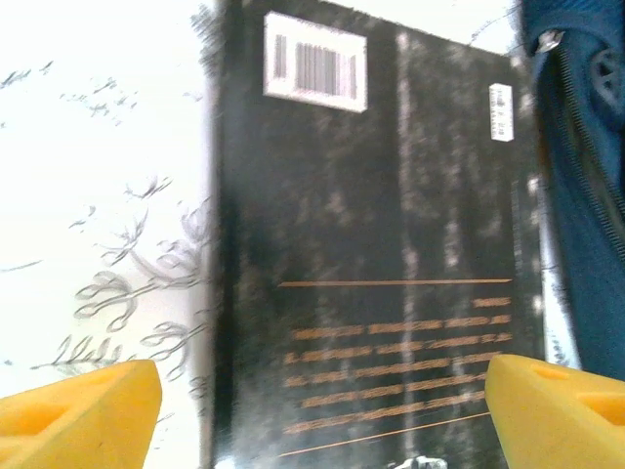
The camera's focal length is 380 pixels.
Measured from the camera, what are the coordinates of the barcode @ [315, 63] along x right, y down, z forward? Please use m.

(0.000, -0.061, 0.135)

